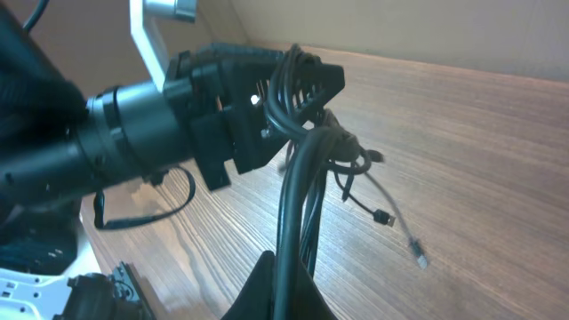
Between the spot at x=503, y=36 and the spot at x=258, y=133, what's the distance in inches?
~22 inches.
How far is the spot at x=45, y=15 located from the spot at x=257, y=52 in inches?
~31 inches.
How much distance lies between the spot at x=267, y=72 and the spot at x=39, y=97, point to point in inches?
~5 inches.
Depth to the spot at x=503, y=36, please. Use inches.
~20 inches.
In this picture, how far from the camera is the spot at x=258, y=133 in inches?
~7 inches.
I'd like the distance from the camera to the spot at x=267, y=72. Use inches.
~6 inches.
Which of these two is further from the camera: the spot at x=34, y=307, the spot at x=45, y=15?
The spot at x=45, y=15.
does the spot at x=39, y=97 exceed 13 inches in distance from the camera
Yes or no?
No.
